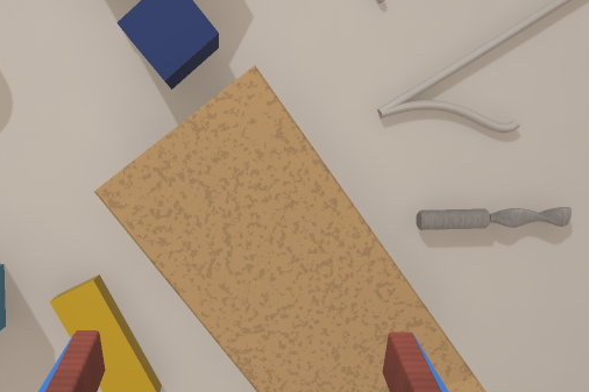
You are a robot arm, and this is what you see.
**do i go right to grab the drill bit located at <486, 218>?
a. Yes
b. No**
a.

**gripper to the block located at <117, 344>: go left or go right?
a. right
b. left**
b.

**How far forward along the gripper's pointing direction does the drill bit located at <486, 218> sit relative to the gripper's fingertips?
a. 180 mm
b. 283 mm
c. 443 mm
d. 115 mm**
d.

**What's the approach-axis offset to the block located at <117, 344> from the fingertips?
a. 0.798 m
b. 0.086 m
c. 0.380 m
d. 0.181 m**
b.

